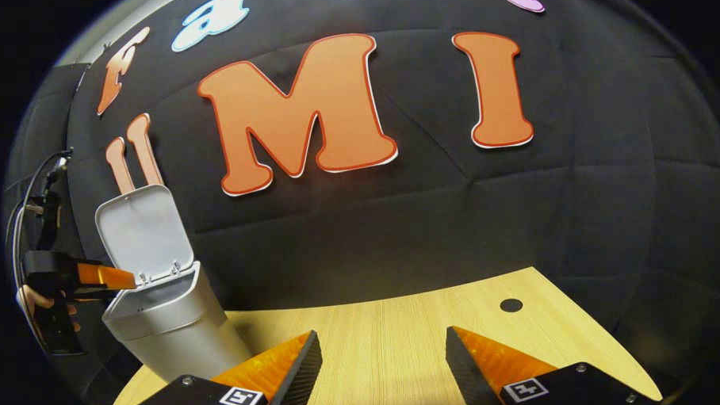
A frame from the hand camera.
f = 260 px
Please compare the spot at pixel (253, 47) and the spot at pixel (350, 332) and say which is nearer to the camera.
spot at pixel (253, 47)

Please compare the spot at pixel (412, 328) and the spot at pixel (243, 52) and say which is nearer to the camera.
spot at pixel (243, 52)

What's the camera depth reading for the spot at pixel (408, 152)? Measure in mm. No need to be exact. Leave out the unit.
462

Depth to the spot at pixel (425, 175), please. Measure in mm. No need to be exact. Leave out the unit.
480

